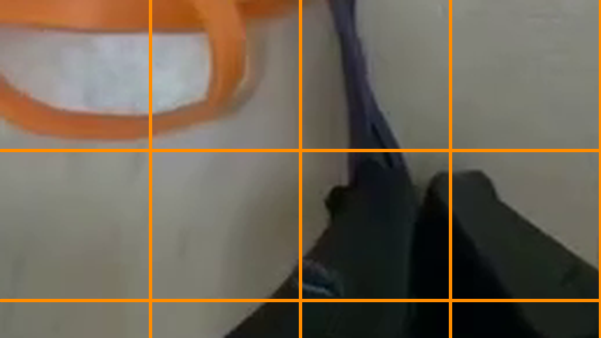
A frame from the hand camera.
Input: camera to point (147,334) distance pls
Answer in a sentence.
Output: The distance between the lens and point (147,334) is 100 mm.
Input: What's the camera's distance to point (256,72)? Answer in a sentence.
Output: The distance from the camera to point (256,72) comes out to 95 mm.
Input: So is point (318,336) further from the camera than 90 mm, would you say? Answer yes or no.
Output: no
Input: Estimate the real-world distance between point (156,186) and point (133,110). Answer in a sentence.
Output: Measured in 3D, the distance from point (156,186) to point (133,110) is 10 mm.
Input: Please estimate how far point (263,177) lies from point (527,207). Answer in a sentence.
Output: The distance of point (263,177) from point (527,207) is about 34 mm.
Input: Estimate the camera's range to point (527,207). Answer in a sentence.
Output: Point (527,207) is at a depth of 98 mm.
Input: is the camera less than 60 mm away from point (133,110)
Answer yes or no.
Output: no
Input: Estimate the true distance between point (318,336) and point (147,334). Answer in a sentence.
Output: Taking depth into account, point (318,336) and point (147,334) are 44 mm apart.
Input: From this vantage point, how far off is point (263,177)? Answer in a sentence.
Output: The z-distance from the camera to point (263,177) is 97 mm.
